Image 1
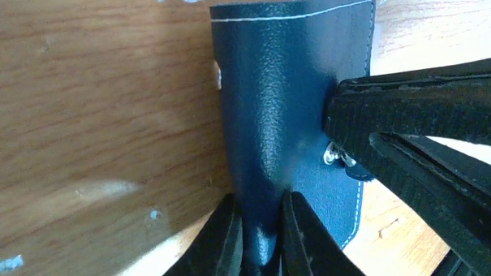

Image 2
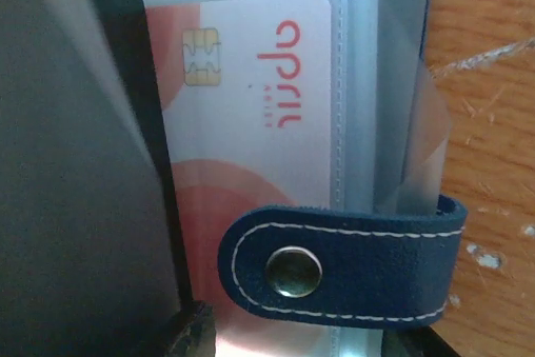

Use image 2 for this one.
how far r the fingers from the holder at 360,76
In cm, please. Looks like 5.7 cm.
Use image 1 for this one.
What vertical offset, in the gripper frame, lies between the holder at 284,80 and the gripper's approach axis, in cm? Looks like 4.5 cm up.
